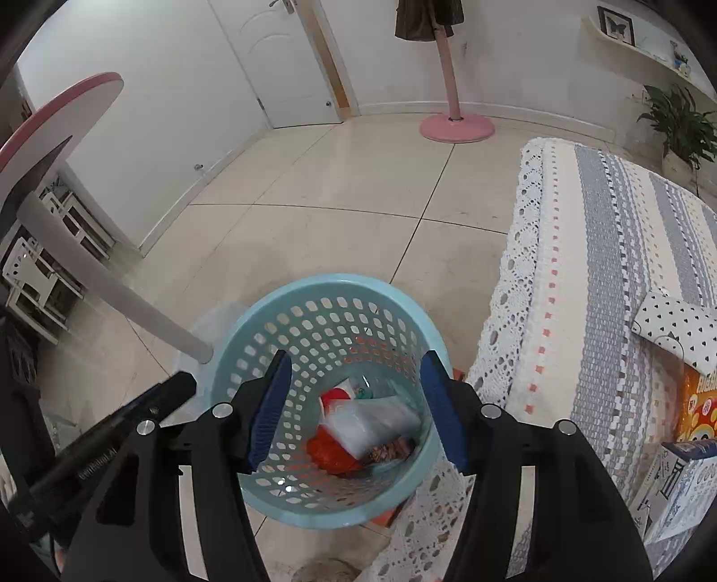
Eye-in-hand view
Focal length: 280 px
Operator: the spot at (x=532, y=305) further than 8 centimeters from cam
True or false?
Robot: True.
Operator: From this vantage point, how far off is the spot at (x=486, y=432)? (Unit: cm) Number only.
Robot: 7
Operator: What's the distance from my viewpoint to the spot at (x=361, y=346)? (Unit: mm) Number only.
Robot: 410
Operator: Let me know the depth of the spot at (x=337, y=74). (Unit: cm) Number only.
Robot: 129
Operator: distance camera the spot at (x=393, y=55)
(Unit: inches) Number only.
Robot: 42
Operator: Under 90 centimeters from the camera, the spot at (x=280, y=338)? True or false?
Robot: True.
